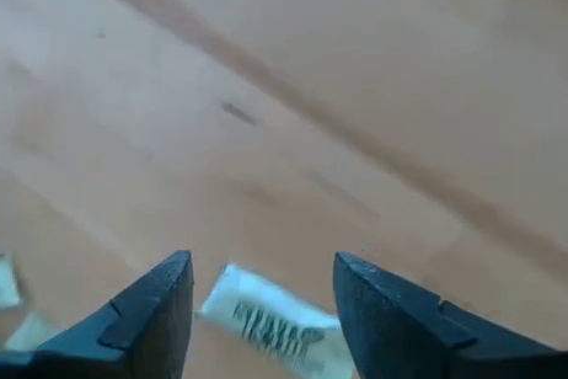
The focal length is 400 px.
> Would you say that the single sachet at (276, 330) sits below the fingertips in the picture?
yes
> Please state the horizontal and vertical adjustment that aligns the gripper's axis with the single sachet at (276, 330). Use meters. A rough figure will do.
0.01 right, 0.04 down
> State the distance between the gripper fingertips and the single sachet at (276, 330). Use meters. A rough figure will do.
0.05
